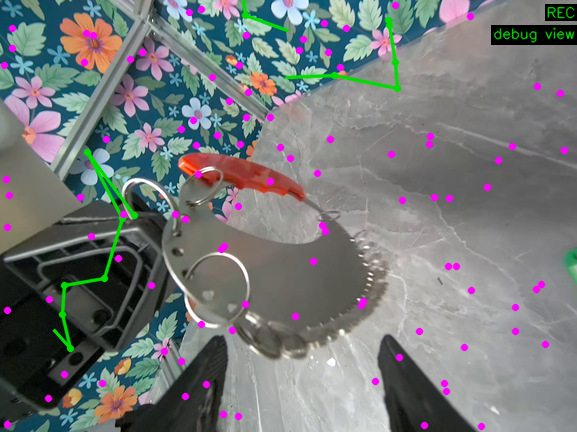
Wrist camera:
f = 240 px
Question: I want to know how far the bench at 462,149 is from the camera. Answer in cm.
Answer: roughly 30.3 cm

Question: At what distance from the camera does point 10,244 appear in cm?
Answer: roughly 11.6 cm

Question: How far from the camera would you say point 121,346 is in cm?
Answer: roughly 12.4 cm

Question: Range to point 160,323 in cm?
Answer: roughly 70.2 cm

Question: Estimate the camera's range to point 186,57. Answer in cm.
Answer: roughly 69.6 cm

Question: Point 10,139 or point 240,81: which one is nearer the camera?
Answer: point 10,139

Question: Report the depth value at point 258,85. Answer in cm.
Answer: roughly 74.8 cm

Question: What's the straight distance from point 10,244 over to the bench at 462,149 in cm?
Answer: roughly 40.8 cm

